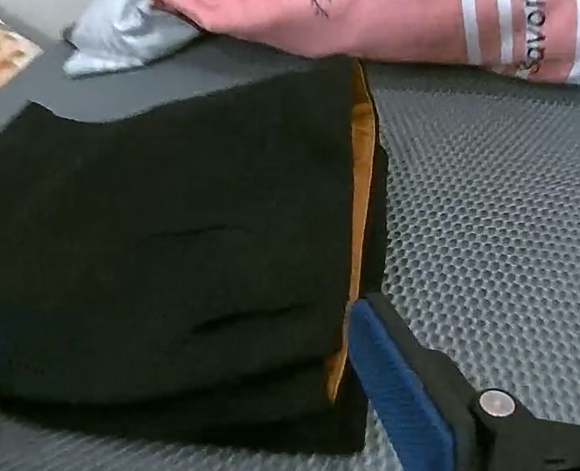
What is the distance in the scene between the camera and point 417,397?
89 millimetres

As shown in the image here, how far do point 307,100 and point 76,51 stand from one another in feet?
1.297

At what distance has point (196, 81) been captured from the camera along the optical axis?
426 millimetres

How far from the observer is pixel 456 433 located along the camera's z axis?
0.079m

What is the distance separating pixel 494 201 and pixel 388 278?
80 millimetres

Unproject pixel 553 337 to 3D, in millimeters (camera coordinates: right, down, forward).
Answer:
(125, 51, 214)

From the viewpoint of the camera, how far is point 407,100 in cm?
35.0

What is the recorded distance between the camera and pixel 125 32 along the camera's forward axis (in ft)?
1.479

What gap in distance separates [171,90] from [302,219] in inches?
9.78

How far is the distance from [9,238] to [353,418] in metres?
0.217

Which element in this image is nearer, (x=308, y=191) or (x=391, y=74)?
(x=308, y=191)

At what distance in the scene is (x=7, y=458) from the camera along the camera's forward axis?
209 mm

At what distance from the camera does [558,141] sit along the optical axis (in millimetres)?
293

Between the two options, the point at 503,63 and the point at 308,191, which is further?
the point at 503,63

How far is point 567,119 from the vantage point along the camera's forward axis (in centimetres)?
30.5

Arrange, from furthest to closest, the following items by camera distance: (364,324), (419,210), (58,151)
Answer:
(58,151), (419,210), (364,324)

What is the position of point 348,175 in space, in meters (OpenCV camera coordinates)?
(0.028, -0.028, 0.243)

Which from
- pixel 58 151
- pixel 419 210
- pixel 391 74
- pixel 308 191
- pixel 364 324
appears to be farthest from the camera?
pixel 391 74

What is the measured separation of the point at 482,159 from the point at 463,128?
0.033 meters

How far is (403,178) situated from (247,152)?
0.097m

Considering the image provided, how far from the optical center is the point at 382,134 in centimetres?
33.0

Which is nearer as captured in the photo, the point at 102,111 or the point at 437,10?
the point at 437,10

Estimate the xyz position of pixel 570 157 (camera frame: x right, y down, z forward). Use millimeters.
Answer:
(177, -40, 282)
